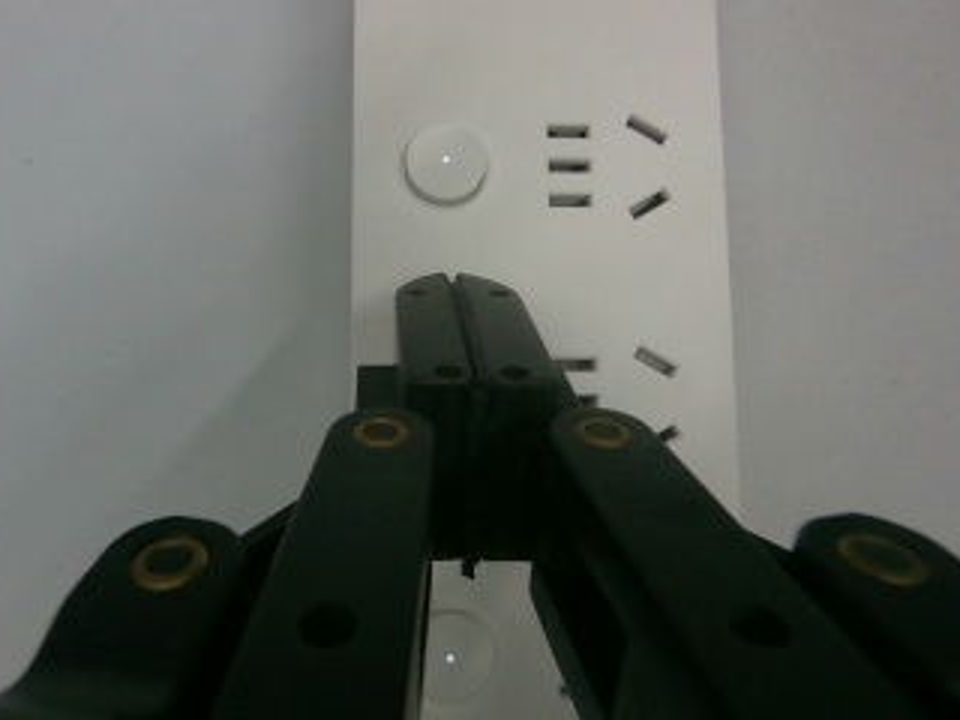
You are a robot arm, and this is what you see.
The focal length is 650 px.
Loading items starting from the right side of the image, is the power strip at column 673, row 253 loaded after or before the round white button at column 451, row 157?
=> before
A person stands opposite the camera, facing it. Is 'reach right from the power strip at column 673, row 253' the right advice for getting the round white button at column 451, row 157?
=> yes
